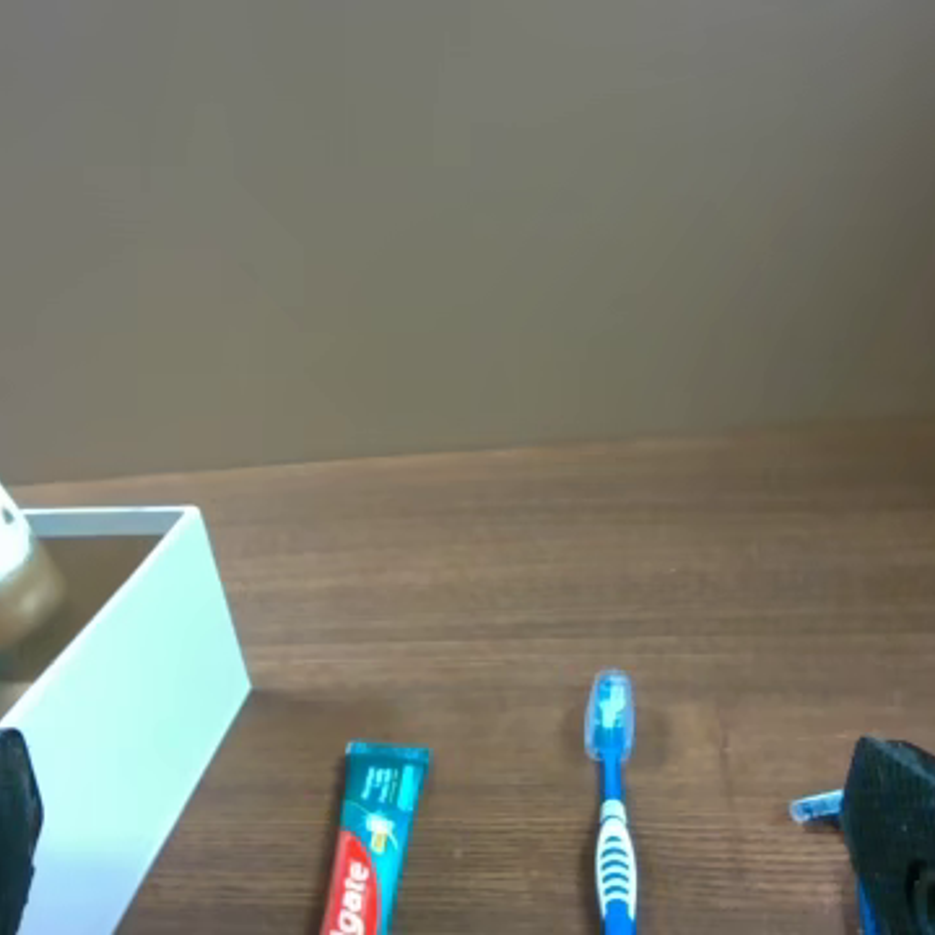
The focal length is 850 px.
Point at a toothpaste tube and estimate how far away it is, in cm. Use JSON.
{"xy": [385, 767], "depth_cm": 33.6}
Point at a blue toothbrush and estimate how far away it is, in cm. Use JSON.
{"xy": [611, 723], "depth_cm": 33.2}
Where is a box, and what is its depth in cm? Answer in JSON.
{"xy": [120, 689], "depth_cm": 30.1}
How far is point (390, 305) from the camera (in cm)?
58.6
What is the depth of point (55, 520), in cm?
37.3
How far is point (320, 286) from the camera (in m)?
0.584
